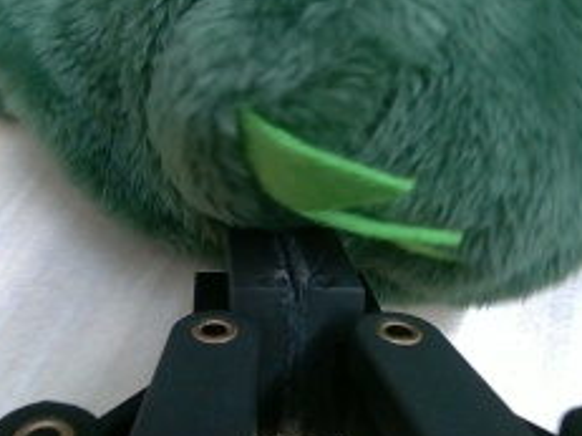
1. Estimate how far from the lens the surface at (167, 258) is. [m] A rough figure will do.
0.11 m
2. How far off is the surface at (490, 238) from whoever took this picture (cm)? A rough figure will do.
8 cm
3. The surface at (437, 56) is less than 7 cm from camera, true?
no
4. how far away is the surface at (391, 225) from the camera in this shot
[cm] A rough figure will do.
8 cm
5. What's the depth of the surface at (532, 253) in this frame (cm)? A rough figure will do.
8 cm
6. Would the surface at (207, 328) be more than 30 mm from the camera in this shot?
yes
